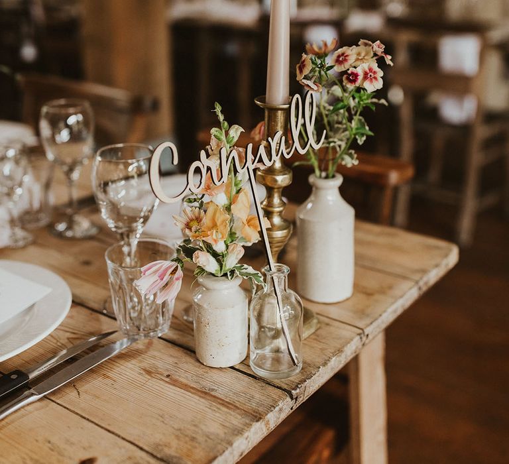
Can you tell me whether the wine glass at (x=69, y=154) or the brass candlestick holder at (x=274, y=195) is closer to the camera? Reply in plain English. The brass candlestick holder is the nearer one.
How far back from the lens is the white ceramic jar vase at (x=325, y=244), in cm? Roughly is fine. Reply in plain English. The camera is 114 cm from the white ceramic jar vase at (x=325, y=244).
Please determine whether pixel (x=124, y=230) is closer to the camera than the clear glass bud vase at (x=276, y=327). Nope.
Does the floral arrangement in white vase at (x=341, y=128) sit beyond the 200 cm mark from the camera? Nope.
